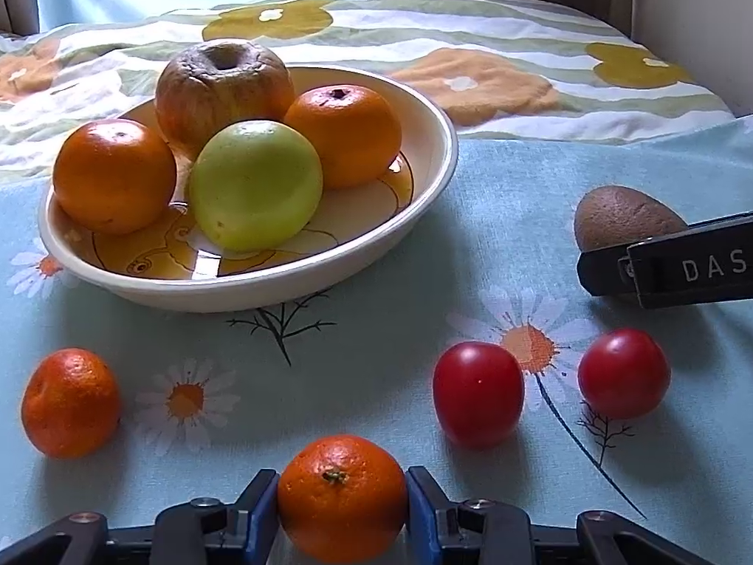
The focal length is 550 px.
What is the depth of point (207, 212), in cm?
20.4
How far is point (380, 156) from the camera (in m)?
0.238
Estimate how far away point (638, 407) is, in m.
0.165
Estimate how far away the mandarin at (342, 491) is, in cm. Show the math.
Physical span ≈ 3.3 cm
Endpoints: (342, 435), (342, 564)
Span in the image = 564 - 435 = 129 px
Distance = focal length × physical span / span in the image = 550 × 3.3 / 129 = 14.1 cm
